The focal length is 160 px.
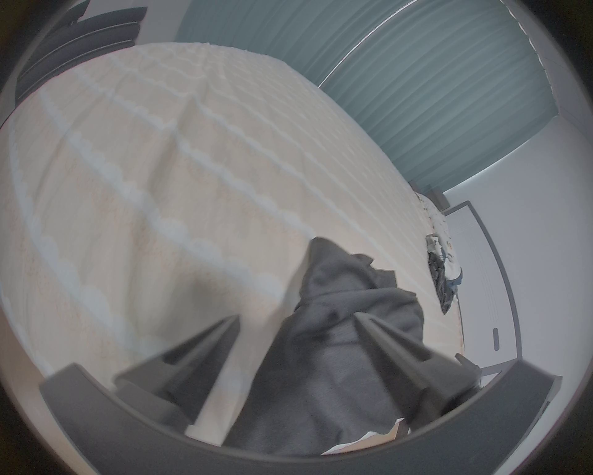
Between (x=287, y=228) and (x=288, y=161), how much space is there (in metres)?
0.112

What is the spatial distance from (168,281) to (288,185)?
0.162m

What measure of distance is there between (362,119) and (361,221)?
143.4cm

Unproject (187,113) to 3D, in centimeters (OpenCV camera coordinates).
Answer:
(-13.2, -15.1, 14.0)

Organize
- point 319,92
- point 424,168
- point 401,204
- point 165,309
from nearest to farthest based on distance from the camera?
point 165,309
point 401,204
point 319,92
point 424,168

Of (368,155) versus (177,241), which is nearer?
(177,241)

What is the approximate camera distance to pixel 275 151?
8.26 inches

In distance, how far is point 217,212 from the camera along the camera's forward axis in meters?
0.127

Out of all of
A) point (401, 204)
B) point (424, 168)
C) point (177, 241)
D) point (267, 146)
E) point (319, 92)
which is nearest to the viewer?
point (177, 241)

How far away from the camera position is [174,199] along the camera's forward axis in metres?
0.106

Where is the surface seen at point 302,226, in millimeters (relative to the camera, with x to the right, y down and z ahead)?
(7, -12, 181)

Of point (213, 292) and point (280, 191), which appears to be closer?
point (213, 292)

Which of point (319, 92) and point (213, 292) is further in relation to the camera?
point (319, 92)

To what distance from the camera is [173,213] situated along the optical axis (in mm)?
103

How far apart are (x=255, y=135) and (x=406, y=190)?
107.9cm

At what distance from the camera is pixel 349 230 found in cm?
24.0

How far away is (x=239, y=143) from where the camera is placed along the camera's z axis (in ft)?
0.570

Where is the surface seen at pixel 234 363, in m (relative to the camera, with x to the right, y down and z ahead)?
(-0.042, 0.086, 0.088)

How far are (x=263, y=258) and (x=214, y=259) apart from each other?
0.041 m

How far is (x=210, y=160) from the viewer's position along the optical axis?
0.140 m

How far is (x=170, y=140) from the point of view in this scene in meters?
0.118

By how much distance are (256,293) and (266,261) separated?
0.029 metres

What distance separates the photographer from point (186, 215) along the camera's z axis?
10.9cm
